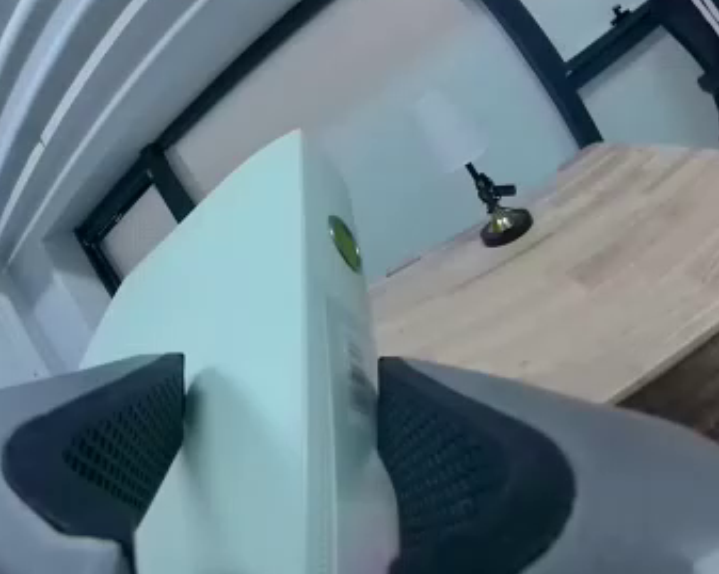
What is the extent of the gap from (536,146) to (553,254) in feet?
2.55

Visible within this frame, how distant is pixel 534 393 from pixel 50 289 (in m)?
2.40

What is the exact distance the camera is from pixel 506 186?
704 mm

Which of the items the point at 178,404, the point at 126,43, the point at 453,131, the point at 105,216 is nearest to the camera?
the point at 178,404

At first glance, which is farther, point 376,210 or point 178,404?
point 376,210

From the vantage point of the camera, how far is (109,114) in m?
0.94

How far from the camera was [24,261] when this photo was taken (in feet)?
4.75

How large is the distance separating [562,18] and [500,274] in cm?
105.2

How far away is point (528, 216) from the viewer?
0.69 meters

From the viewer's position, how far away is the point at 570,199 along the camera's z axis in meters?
0.66

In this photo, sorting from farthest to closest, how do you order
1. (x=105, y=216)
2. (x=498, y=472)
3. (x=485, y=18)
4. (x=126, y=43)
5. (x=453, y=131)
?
1. (x=105, y=216)
2. (x=485, y=18)
3. (x=126, y=43)
4. (x=453, y=131)
5. (x=498, y=472)

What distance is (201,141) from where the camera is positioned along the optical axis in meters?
1.26

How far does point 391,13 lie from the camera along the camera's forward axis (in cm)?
94.9

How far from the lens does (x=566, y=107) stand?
3.260 ft

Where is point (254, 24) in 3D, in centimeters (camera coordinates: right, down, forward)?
(-35.1, -96.5, 89.2)

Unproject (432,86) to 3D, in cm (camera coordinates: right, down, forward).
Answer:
(30.2, -71.8, 105.9)

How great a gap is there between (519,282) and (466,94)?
845 millimetres

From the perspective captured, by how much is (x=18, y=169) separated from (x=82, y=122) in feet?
1.25

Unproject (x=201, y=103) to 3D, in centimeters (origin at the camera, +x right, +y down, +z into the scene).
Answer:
(-68.0, -79.6, 114.3)

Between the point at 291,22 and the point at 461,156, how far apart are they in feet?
3.11

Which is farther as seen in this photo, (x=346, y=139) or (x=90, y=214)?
(x=90, y=214)

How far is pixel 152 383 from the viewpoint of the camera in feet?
0.25

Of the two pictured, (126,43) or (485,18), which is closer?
(126,43)
